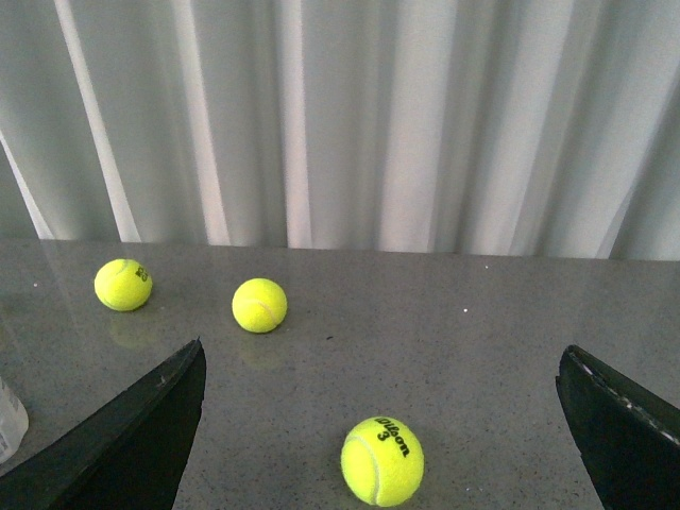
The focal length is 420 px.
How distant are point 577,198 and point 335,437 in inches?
21.82

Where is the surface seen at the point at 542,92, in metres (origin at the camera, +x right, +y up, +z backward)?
(0.281, 0.233, -0.584)

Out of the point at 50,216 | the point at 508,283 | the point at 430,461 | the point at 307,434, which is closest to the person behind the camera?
the point at 430,461

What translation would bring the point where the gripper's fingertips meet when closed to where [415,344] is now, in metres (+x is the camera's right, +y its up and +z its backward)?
(0.084, -0.081, -0.416)

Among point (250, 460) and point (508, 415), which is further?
point (508, 415)

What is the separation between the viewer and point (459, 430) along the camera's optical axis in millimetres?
409

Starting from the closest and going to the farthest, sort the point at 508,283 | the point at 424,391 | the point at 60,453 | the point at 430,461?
1. the point at 60,453
2. the point at 430,461
3. the point at 424,391
4. the point at 508,283

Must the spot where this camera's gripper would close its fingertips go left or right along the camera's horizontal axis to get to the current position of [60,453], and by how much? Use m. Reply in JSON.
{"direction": "left", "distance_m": 0.051}

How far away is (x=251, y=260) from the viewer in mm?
692

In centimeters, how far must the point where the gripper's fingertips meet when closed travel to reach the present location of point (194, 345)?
4.1

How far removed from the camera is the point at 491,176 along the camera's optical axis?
66.8 cm

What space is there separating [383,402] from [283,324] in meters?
0.17

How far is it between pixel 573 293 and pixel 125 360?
2.013ft

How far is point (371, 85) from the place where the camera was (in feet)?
2.01

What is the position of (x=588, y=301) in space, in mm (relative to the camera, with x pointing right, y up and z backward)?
(358, -59, -608)

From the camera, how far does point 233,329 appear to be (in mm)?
539

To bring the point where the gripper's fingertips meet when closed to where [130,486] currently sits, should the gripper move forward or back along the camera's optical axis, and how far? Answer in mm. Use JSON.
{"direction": "back", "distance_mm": 29}

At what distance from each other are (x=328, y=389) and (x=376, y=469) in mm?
143

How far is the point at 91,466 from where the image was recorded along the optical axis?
0.06 metres

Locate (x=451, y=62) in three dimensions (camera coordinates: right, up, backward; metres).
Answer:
(0.151, 0.270, -0.574)

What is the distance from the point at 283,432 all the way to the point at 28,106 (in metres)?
0.61

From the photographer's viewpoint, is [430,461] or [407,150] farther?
[407,150]

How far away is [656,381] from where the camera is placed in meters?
0.47

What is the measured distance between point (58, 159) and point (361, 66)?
506 millimetres

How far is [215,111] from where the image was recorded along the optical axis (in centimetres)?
61.3

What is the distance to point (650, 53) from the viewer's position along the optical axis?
0.56m
